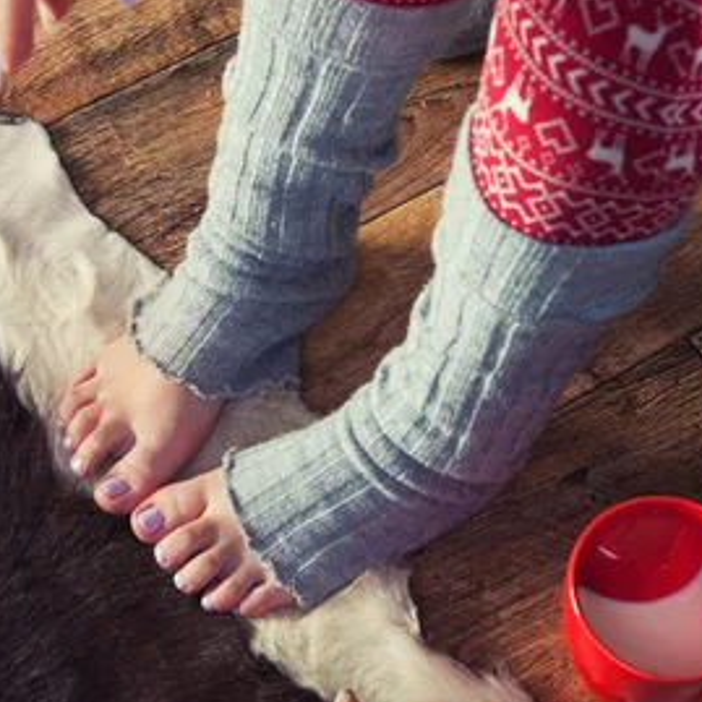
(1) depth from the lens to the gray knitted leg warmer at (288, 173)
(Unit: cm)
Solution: Around 137.9 centimeters
